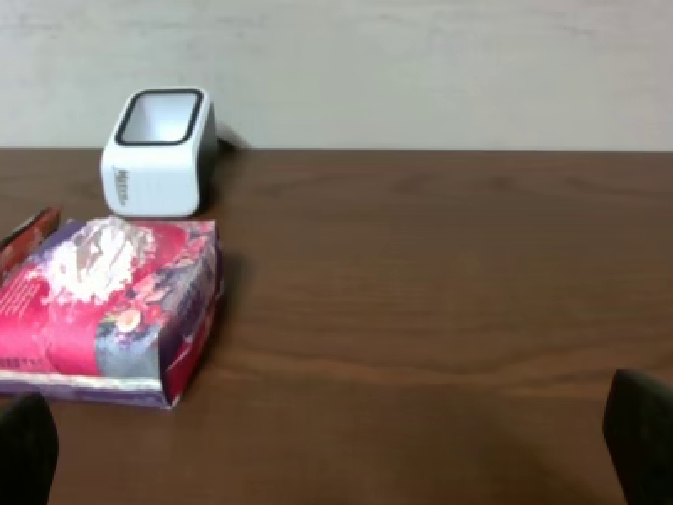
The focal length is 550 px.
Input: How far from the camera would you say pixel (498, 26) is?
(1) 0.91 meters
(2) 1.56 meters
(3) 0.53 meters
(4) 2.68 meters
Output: (3) 0.53 meters
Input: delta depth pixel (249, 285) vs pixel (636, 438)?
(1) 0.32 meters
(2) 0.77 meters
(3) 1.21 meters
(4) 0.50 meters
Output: (1) 0.32 meters
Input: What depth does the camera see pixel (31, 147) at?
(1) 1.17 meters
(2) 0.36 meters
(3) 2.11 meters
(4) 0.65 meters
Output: (4) 0.65 meters
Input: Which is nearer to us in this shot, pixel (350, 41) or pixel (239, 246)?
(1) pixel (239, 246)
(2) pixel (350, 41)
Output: (1) pixel (239, 246)
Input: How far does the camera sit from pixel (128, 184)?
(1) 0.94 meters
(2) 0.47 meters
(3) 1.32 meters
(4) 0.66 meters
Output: (2) 0.47 meters
